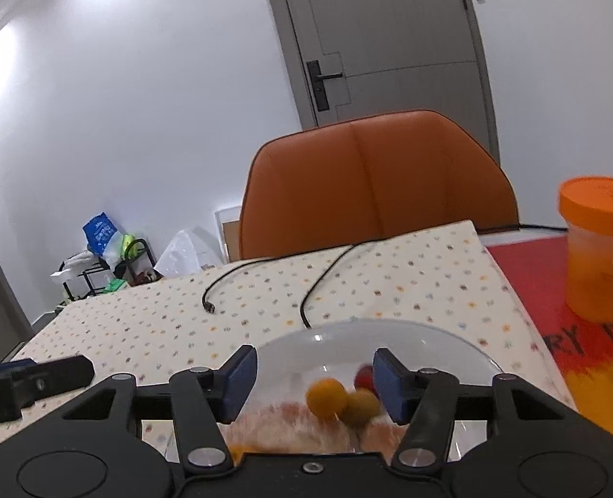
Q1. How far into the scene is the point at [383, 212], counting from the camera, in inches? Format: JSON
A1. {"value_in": 24.2}

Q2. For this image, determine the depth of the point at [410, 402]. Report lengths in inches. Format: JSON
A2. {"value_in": 3.4}

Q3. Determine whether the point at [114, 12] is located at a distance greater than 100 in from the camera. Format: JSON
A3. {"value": false}

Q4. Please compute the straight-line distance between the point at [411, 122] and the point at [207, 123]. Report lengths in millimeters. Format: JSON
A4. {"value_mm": 1252}

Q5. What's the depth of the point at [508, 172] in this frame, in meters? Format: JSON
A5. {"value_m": 1.409}

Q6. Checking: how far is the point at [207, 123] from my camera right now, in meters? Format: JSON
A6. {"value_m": 1.591}

